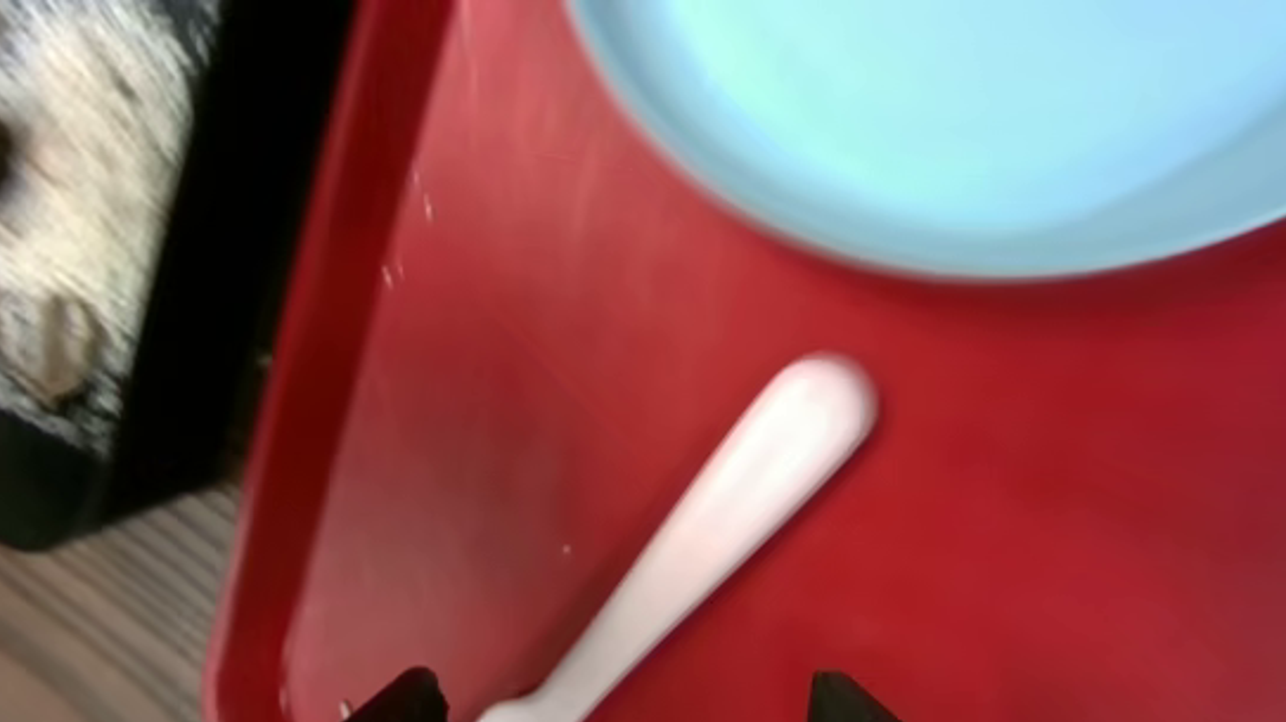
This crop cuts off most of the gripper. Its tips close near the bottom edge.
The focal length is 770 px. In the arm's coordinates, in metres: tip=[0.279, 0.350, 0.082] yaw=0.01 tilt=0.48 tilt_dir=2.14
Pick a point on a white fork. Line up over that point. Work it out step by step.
White fork: at (680, 557)
Spot straight below the gripper: (721, 570)
Gap right in the picture ≈ -0.009 m
Gap up in the picture ≈ 0.003 m
Picture right, in the arm's axes = (cos(yaw), sin(yaw)) = (cos(0.01), sin(0.01)) = (1.000, 0.010)
Picture up, in the arm's axes = (-sin(yaw), cos(yaw)) = (-0.010, 1.000)
Move = gap right × picture right + gap up × picture up = -0.009 × (1.000, 0.010) + 0.003 × (-0.010, 1.000) = (-0.009, 0.003) m
Target = tip + move = (0.279, 0.350) + (-0.009, 0.003) = (0.270, 0.353) m
Distance to move = √((-0.009)² + 0.003²) = 0.009 m
Lined up already (within 0.02 m)? 0.009 < 0.02, so yes
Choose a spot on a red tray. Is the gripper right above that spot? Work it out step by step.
Red tray: at (1012, 521)
Spot straight below the gripper: (721, 570)
Gap right in the picture ≈ 0.061 m
Gap up in the picture ≈ 0.012 m
Picture right, in the arm's axes = (cos(yaw), sin(yaw)) = (cos(0.01), sin(0.01)) = (1.000, 0.010)
Picture up, in the arm's axes = (-sin(yaw), cos(yaw)) = (-0.010, 1.000)
Move = gap right × picture right + gap up × picture up = 0.061 × (1.000, 0.010) + 0.012 × (-0.010, 1.000) = (0.061, 0.013) m
Target = tip + move = (0.279, 0.350) + (0.061, 0.013) = (0.340, 0.363) m
Distance to move = √(0.061² + 0.013²) = 0.062 m
Lined up (within 0.02 m)? 0.062 ≥ 0.02, so no
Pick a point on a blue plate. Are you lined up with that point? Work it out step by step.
Blue plate: at (988, 119)
Spot straight below the gripper: (721, 570)
Gap right in the picture ≈ 0.055 m
Gap up in the picture ≈ 0.095 m
Picture right, in the arm's axes = (cos(yaw), sin(yaw)) = (cos(0.01), sin(0.01)) = (1.000, 0.010)
Picture up, in the arm's axes = (-sin(yaw), cos(yaw)) = (-0.010, 1.000)
Move = gap right × picture right + gap up × picture up = 0.055 × (1.000, 0.010) + 0.095 × (-0.010, 1.000) = (0.054, 0.096) m
Target = tip + move = (0.279, 0.350) + (0.054, 0.096) = (0.333, 0.446) m
Distance to move = √(0.054² + 0.096²) = 0.110 m
Lined up (within 0.02 m)? 0.110 ≥ 0.02, so no
